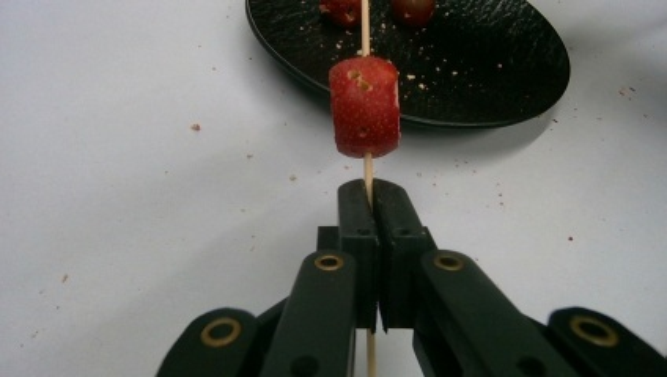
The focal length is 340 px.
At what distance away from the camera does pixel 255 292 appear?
0.128 meters

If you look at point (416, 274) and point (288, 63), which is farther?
point (288, 63)

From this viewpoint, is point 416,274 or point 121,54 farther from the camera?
point 121,54

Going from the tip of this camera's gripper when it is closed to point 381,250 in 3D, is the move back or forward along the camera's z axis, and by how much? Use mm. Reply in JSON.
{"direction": "back", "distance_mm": 33}

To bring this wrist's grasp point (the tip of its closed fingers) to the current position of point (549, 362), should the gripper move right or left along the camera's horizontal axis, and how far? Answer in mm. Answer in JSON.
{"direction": "right", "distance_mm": 20}

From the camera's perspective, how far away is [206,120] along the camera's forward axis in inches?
6.85

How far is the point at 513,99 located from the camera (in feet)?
0.627

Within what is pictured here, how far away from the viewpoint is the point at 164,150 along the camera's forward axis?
0.524 feet

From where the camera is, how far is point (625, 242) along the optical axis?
0.165m

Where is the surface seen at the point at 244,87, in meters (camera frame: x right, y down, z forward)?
(-0.050, -0.057, 0.192)

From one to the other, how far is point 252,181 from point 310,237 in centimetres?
3.9

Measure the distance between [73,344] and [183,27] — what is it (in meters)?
0.188

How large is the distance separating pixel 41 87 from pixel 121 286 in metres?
0.123

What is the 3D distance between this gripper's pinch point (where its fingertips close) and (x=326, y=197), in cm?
4.6

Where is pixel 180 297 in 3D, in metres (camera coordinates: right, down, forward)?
(-0.056, 0.040, 0.123)

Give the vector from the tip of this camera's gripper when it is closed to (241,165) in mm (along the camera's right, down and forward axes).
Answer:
(-53, -18, 47)

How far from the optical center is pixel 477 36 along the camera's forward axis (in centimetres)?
24.0

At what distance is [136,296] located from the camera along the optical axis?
12.1cm

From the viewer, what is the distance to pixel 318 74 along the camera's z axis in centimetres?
17.4

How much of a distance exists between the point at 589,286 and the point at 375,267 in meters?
0.126

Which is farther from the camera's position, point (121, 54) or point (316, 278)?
point (121, 54)

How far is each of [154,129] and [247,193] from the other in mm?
60

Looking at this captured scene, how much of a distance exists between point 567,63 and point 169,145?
237 millimetres

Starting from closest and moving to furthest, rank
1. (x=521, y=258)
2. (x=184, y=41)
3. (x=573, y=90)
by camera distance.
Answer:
(x=521, y=258) < (x=184, y=41) < (x=573, y=90)

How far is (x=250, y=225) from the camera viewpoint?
0.144 meters

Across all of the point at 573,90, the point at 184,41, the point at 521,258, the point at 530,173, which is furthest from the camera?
the point at 573,90

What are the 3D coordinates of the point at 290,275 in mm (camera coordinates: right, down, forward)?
(-17, 34, 134)
